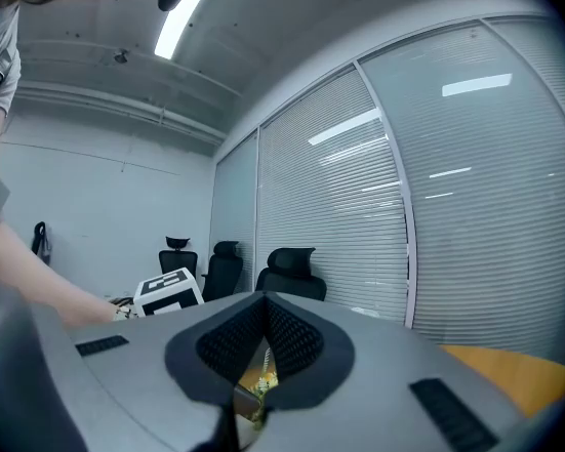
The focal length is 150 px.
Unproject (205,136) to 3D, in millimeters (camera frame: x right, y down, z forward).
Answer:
(-1106, -1304, 1884)

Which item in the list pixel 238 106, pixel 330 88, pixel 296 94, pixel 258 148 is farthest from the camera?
pixel 238 106

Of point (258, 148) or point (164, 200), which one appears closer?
point (258, 148)

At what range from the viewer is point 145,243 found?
1.53 meters

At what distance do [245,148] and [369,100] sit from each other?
129.2cm

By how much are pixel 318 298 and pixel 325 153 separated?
82.2 centimetres

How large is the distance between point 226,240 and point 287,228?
0.89 metres

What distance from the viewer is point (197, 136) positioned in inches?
72.69

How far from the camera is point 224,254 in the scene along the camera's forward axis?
4.549 feet

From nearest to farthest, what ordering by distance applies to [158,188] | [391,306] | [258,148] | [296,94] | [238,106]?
[391,306] < [296,94] < [258,148] < [158,188] < [238,106]

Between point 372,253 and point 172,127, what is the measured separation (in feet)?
8.35

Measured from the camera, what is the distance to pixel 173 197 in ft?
5.99

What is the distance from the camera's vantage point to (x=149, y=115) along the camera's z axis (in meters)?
1.26

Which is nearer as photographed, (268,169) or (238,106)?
(268,169)

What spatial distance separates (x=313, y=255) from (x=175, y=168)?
2.22 meters

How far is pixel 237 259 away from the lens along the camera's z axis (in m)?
1.27

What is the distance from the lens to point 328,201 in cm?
86.8

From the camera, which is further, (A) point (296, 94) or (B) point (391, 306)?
(A) point (296, 94)

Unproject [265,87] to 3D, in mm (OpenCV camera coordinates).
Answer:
(-174, -1645, 1441)

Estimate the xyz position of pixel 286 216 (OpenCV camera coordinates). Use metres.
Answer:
(0.029, -0.064, 1.076)

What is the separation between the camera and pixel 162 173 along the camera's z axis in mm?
1731

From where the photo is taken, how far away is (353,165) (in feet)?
2.55

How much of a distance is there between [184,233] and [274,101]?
77.04 inches
